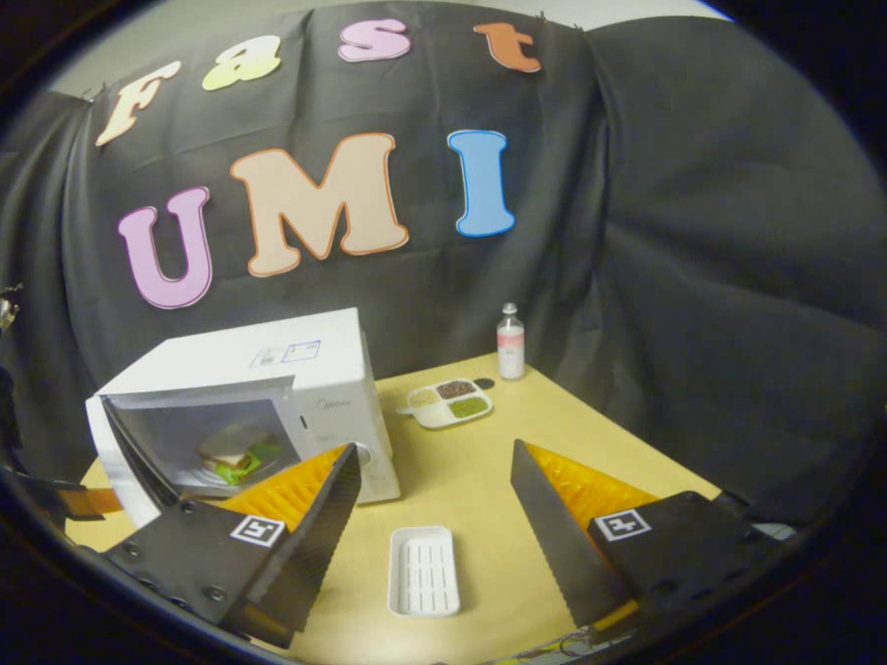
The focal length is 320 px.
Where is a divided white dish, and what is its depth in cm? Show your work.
Location: (449, 402)
Edge pixels: (407, 414), (486, 393)
Apparent size = √((486 - 407)² + (414 - 393)²) = 82 px
Real size ≈ 16.8 cm
Distance from the camera = focal length · real size / apparent size = 320 · 16.8 / 82 = 65.6 cm
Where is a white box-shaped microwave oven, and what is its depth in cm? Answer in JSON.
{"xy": [265, 387], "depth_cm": 30.2}
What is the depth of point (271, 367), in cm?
33.1
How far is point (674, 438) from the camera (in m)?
0.724
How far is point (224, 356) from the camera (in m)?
0.368
